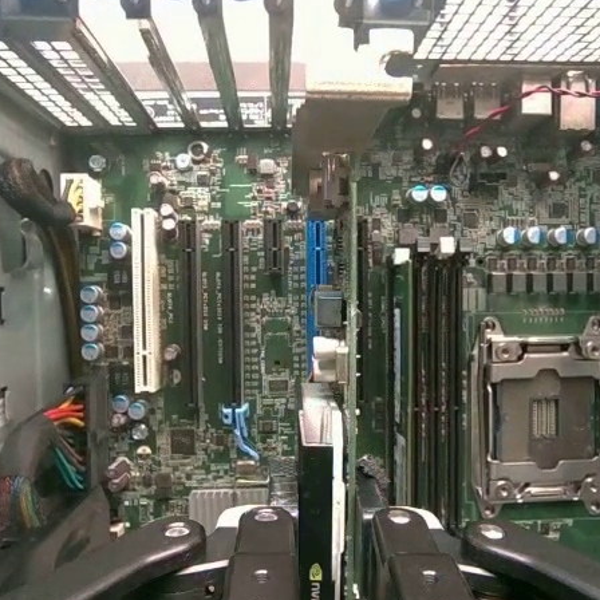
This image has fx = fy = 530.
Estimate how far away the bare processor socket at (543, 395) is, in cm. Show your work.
Real span ≈ 8.3 cm
Edge pixels: (542, 337), (545, 500)
Apparent span = sqrt((545 - 542)^2 + (500 - 337)^2) = 163 px
Distance = focal length * real span / apparent span = 530 * 8.3 / 163 = 27.0 cm
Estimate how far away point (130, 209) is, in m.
0.256
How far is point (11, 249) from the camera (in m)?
0.208
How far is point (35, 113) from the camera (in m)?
0.220
